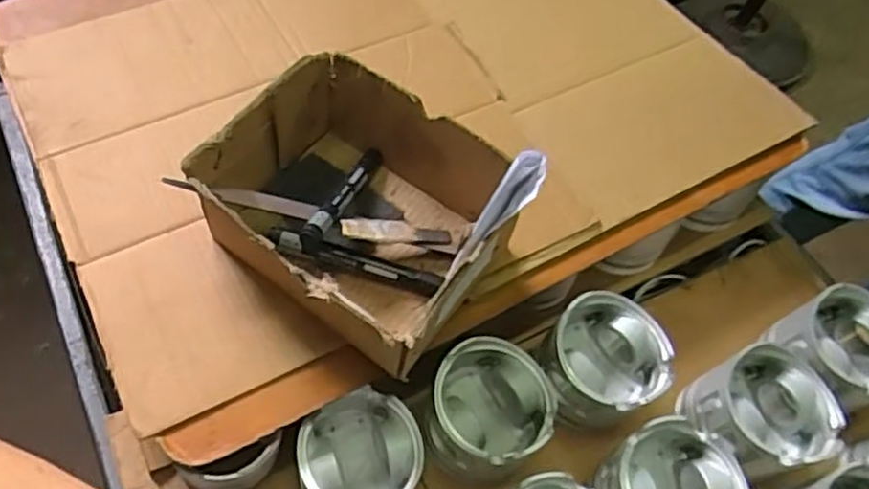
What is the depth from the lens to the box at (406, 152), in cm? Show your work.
Opposite edges: (244, 107), (476, 285)
Actual size across the line of sight: about 22.5 cm
Apparent size = sqrt((476 - 244)^2 + (285 - 107)^2) = 292 px
Focal length: about 720 px
Depth = focal length * actual size / apparent size = 720 * 22.5 / 292 = 55.5 cm
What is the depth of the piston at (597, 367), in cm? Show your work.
Opposite edges: (536, 355), (674, 355)
Actual size across the line of sight: about 11.4 cm
Apparent size = 674 - 536 = 138 px
Depth = focal length * actual size / apparent size = 720 * 11.4 / 138 = 59.5 cm
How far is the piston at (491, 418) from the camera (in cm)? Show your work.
Opposite edges: (487, 335), (487, 483)
Actual size across the line of sight: about 11.7 cm
Apparent size = 483 - 335 = 148 px
Depth = focal length * actual size / apparent size = 720 * 11.7 / 148 = 56.9 cm
